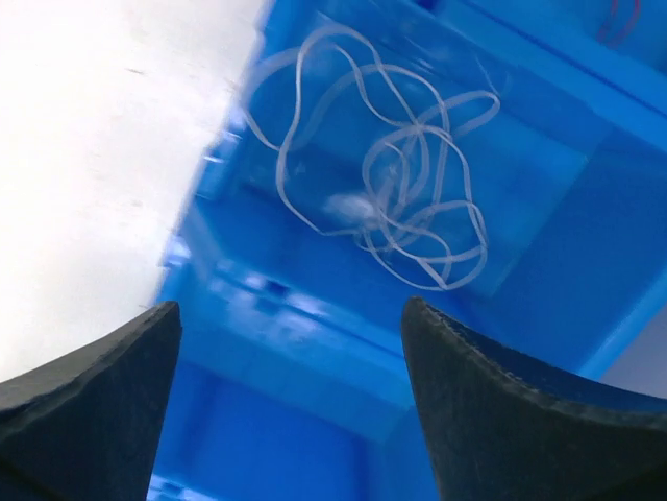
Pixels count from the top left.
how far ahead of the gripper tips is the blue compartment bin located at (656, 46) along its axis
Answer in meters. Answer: That'd be 0.191 m.
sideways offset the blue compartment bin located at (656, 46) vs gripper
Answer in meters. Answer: It comes to 0.230 m right.
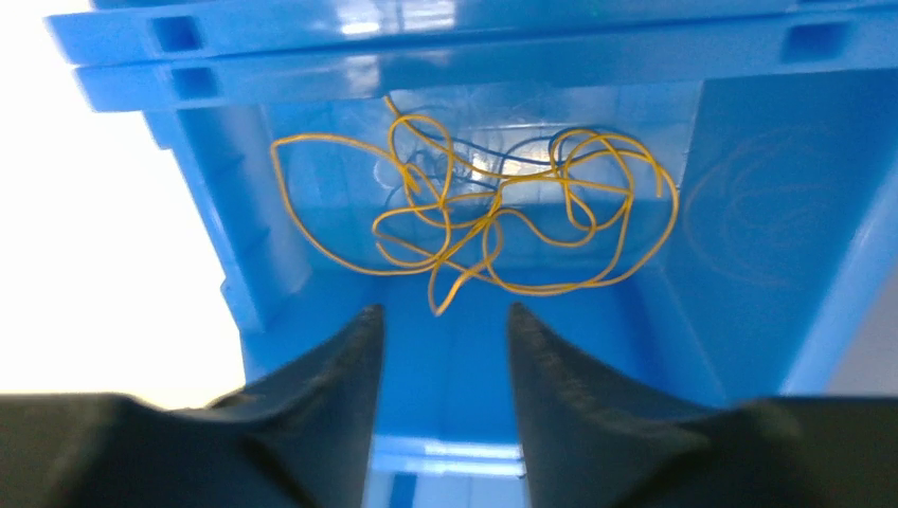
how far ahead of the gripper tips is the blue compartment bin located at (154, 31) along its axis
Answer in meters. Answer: That'd be 0.024 m.
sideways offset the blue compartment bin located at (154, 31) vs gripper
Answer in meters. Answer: It comes to 0.066 m left.
